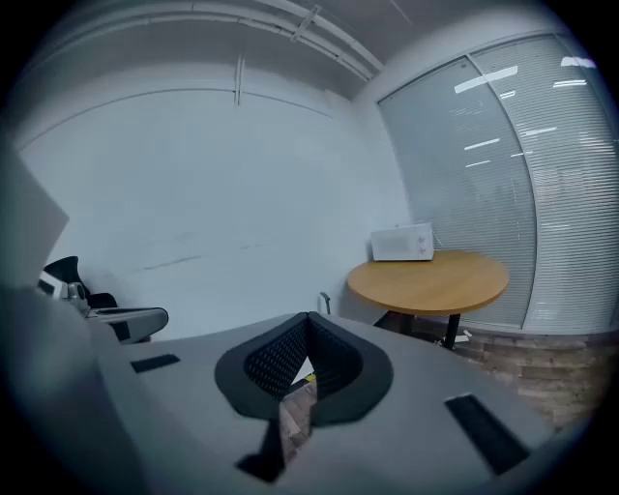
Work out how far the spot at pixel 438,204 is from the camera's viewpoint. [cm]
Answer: 92.7 cm.
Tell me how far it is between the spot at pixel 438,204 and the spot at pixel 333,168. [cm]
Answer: 89.5 cm.
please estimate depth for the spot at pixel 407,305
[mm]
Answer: 468 mm.
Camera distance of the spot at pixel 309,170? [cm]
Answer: 92.3 cm.
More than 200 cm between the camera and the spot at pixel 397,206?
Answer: No.
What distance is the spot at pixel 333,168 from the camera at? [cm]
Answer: 103.6 cm.
